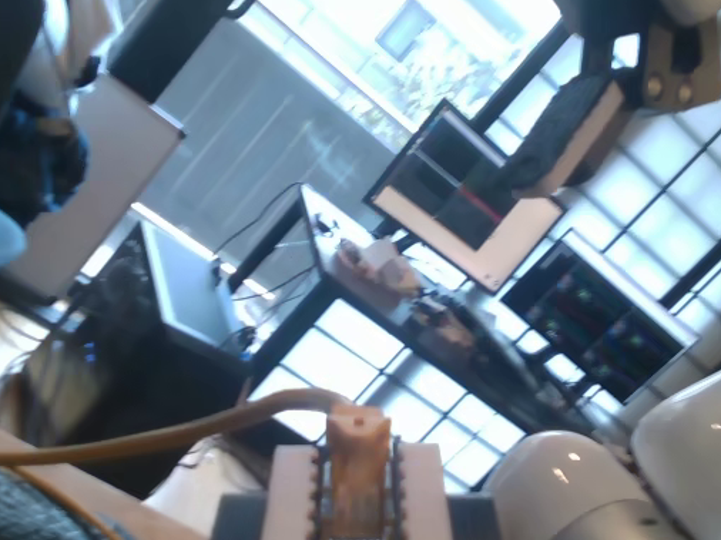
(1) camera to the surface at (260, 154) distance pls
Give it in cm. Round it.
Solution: Depth: 309 centimetres.
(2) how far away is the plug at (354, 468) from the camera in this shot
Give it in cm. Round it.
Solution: Its depth is about 12 centimetres.
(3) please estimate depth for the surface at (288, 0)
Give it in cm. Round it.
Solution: I'd estimate 293 centimetres.
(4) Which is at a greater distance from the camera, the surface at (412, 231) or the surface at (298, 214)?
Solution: My answer is the surface at (298, 214).
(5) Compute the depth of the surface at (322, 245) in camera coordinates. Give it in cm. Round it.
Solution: It's 219 centimetres away.
